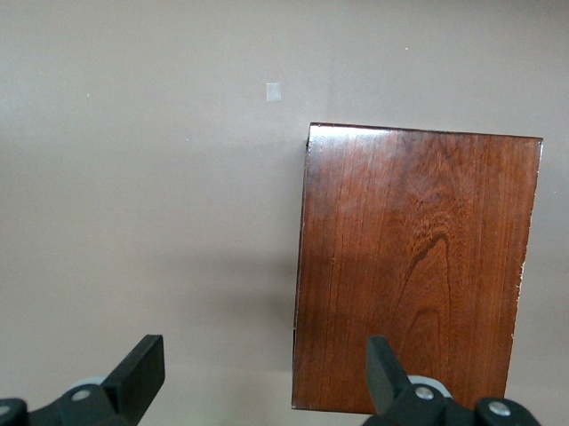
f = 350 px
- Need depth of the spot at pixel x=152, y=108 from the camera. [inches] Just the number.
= 23.0
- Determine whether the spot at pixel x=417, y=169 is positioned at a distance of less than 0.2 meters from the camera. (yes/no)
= no
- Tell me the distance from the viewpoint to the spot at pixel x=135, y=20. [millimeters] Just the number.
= 567
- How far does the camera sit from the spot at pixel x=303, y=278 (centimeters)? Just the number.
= 39.9
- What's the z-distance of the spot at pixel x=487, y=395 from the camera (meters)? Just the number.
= 0.413
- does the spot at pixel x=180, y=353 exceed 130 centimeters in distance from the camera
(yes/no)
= no
